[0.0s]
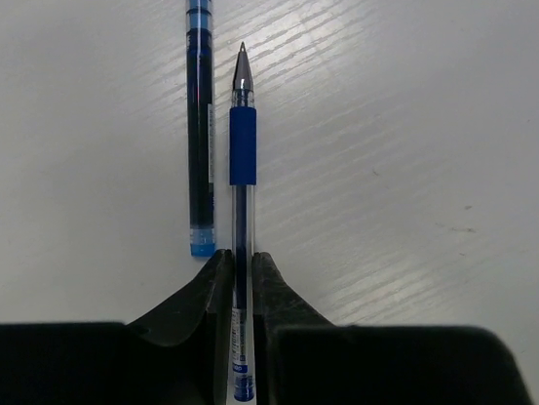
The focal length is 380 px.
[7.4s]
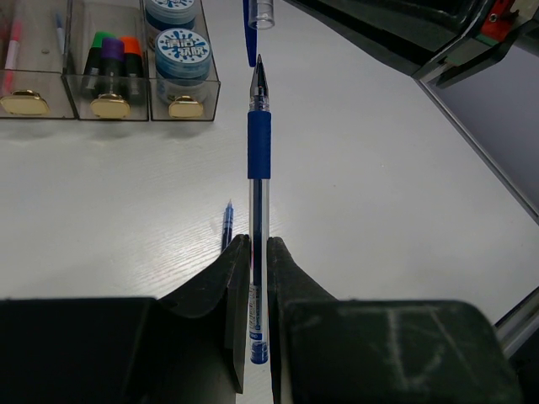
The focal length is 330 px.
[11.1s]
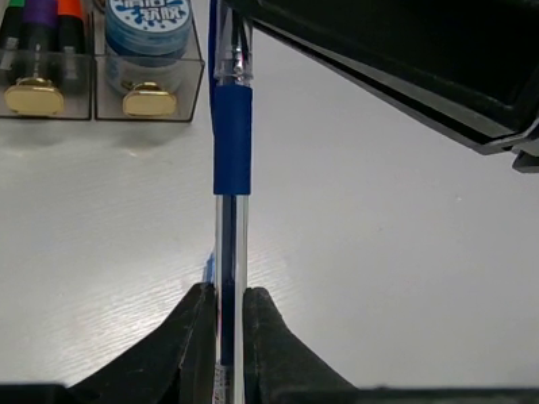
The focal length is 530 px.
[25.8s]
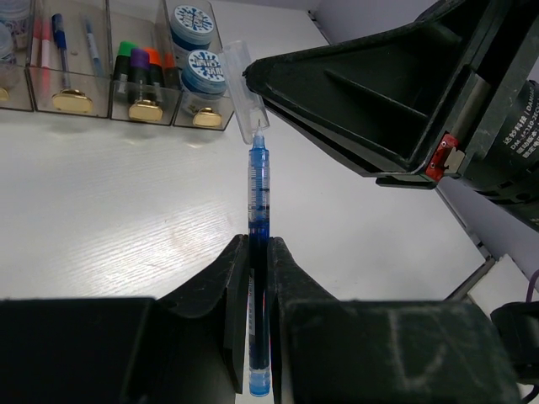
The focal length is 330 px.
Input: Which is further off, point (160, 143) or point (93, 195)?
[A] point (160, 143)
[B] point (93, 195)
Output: [A] point (160, 143)
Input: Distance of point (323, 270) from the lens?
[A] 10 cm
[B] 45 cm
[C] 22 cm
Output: [B] 45 cm
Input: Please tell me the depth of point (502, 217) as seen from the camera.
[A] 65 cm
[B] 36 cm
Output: [A] 65 cm
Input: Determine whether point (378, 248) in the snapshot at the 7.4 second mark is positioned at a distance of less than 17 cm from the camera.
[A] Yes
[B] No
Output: [B] No
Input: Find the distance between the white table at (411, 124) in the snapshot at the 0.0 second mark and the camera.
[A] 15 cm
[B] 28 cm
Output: [A] 15 cm
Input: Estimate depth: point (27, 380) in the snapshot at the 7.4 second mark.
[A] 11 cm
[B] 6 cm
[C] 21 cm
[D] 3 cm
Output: [D] 3 cm
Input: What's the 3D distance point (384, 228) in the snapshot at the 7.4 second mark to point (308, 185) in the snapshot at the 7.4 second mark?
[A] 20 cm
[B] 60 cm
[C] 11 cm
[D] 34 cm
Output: [C] 11 cm
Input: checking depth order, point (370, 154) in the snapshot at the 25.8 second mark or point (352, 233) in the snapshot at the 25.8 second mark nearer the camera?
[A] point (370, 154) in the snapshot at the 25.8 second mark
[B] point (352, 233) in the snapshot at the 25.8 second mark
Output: [A] point (370, 154) in the snapshot at the 25.8 second mark
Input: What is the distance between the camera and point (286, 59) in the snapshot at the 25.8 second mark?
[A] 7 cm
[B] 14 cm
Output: [B] 14 cm
